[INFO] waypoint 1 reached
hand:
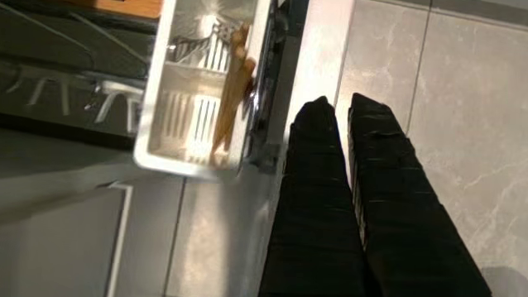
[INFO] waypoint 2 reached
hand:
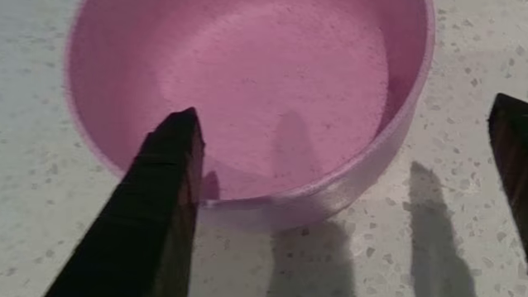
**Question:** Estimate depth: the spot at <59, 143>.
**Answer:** 237 millimeters

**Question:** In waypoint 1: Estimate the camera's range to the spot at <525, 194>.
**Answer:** 955 millimeters

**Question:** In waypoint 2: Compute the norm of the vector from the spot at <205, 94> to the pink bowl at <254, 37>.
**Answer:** 31 millimeters

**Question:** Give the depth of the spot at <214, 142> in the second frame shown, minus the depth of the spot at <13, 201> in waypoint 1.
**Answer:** -145 millimeters

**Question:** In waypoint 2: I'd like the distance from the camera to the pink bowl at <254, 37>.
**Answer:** 222 millimeters

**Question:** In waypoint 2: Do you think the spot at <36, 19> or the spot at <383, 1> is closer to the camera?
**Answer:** The spot at <383, 1>

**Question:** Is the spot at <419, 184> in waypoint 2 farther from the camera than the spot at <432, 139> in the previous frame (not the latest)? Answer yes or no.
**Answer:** No

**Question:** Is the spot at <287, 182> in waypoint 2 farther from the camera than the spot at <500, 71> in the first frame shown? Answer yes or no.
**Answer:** No

